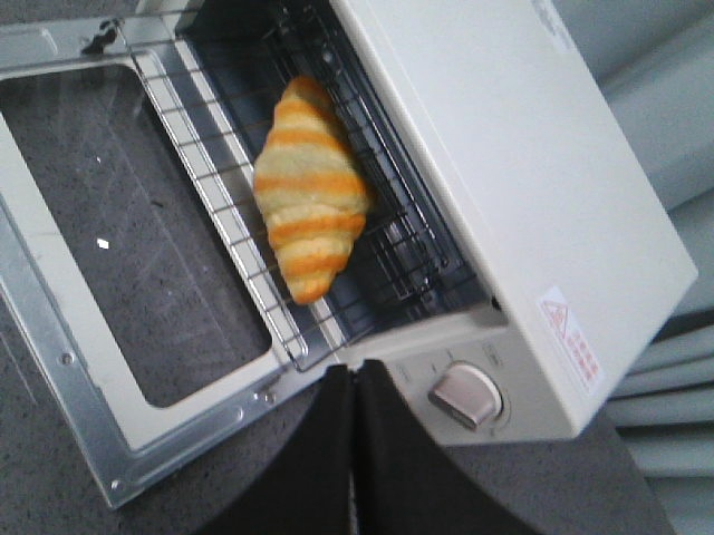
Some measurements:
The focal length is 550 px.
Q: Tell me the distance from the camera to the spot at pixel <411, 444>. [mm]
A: Around 80 millimetres.
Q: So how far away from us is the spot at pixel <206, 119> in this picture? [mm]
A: Around 382 millimetres.
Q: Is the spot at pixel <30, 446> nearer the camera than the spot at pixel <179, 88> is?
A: Yes.
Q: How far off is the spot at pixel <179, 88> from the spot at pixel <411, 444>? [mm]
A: Around 351 millimetres.
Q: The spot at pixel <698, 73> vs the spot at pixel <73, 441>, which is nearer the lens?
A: The spot at pixel <73, 441>.
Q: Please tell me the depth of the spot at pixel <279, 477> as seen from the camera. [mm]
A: Around 72 millimetres.
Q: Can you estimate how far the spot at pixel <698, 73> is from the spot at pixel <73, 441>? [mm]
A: Around 520 millimetres.
